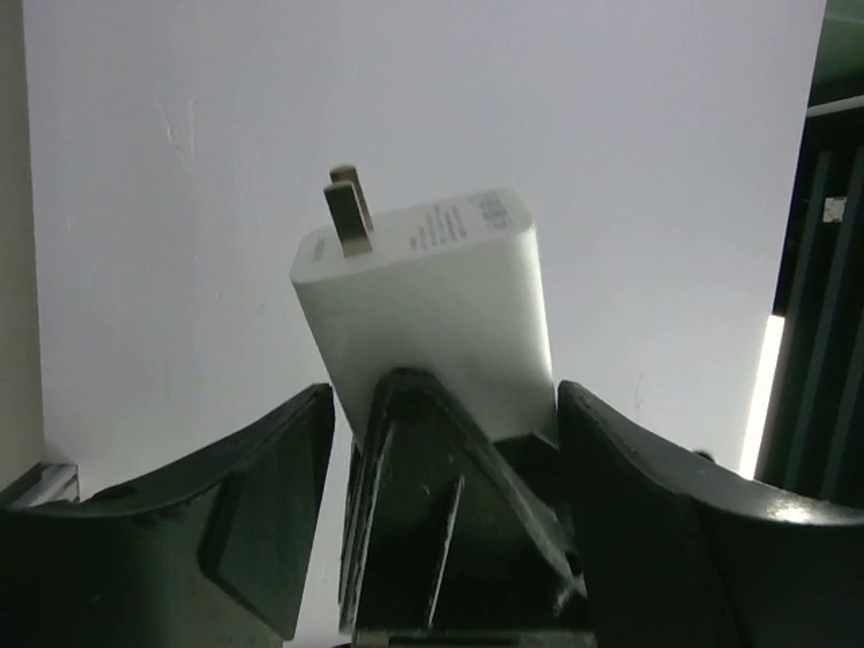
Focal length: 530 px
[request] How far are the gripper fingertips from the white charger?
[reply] 5 centimeters.
